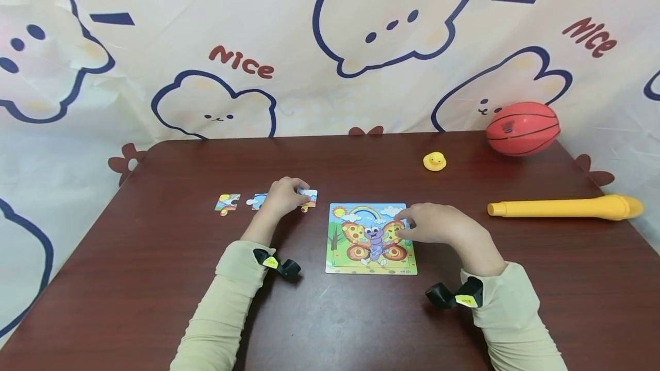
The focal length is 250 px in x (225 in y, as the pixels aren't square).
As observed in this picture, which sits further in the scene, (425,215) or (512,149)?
(512,149)

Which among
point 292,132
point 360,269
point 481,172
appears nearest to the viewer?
point 360,269

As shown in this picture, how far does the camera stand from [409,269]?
0.397 metres

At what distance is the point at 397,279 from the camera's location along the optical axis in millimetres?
390

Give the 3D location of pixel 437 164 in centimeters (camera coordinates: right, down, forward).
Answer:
(21.1, -5.1, 51.3)

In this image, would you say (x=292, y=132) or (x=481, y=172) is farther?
(x=292, y=132)

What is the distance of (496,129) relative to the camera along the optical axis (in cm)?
50.9

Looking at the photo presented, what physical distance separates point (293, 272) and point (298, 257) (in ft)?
0.177

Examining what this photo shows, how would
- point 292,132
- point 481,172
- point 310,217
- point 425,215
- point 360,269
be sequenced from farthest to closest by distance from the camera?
1. point 292,132
2. point 481,172
3. point 310,217
4. point 360,269
5. point 425,215

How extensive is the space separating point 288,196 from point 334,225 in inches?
4.23

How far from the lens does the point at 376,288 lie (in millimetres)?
382

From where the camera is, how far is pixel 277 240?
17.59 inches

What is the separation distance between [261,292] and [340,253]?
140 millimetres

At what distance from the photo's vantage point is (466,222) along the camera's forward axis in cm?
29.9

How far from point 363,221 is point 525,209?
0.285 m

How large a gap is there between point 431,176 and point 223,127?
49.5cm

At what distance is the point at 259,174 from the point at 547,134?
0.587 metres

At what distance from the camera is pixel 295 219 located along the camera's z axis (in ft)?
1.542

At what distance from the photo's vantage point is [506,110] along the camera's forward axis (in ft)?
1.653

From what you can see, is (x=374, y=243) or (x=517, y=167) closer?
(x=374, y=243)

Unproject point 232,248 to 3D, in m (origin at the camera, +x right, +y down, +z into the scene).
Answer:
(-0.147, 0.099, 0.352)

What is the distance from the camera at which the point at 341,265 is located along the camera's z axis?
0.405m

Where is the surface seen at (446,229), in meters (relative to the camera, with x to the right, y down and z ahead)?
(0.135, 0.059, 0.302)
